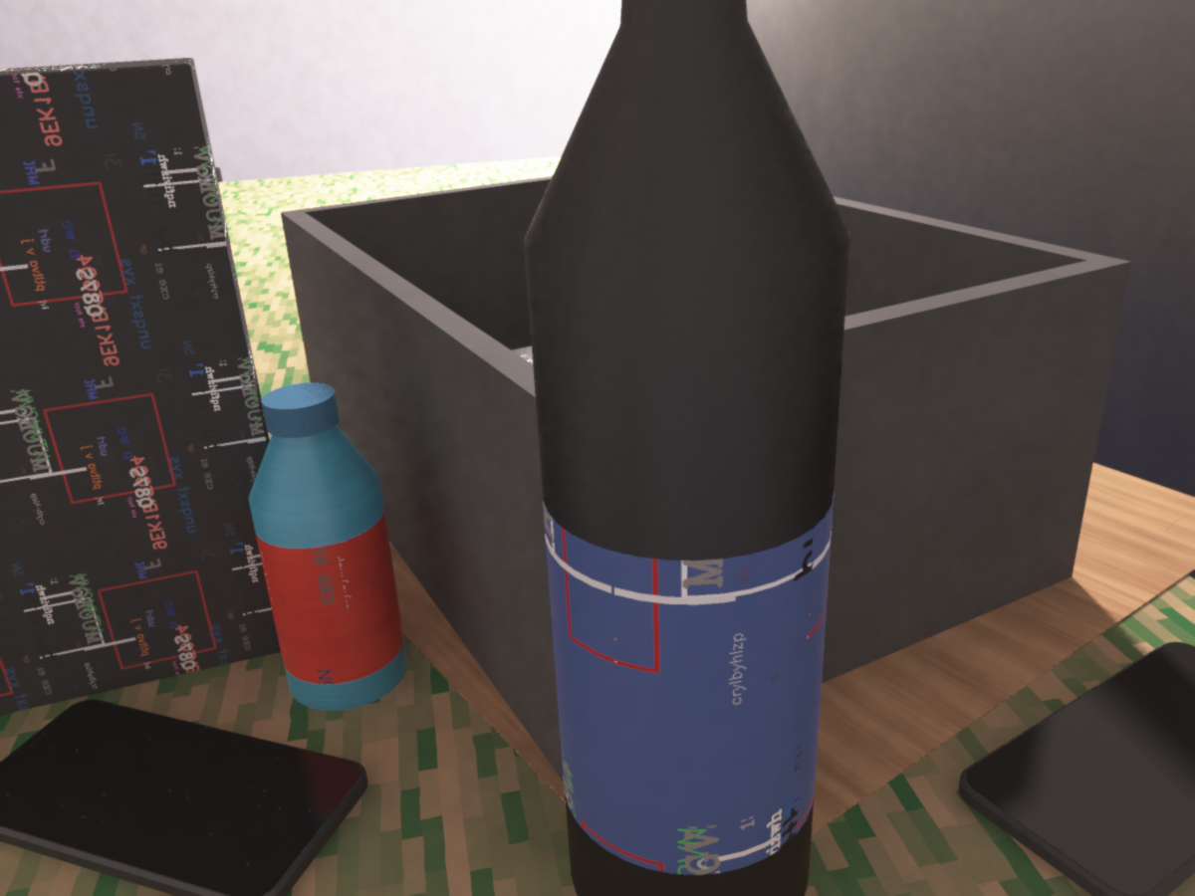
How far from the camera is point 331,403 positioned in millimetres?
416

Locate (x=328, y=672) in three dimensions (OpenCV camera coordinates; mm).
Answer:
(-121, 101, 445)

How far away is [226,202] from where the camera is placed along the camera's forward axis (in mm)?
1644

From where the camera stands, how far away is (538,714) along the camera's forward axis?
41.4 cm

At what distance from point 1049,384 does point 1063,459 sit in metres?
0.05

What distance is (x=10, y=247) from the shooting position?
0.39 metres

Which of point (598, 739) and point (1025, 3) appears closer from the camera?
point (598, 739)

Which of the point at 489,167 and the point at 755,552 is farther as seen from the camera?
the point at 489,167

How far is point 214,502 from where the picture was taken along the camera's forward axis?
17.90 inches

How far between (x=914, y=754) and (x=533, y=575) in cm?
17.8

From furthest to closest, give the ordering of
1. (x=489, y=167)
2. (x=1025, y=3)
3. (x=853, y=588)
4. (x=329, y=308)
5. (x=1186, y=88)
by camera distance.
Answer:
(x=489, y=167)
(x=1025, y=3)
(x=1186, y=88)
(x=329, y=308)
(x=853, y=588)

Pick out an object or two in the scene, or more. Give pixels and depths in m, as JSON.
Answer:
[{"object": "bottle", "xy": [326, 555], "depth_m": 0.420}]

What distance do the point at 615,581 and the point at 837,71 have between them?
1.31 metres

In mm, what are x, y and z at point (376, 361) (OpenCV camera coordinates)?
(-115, -45, 516)

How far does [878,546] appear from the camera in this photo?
0.44 meters

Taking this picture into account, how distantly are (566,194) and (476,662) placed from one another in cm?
29.1

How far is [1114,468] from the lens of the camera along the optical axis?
0.94m

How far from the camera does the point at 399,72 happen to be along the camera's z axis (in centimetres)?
369.3
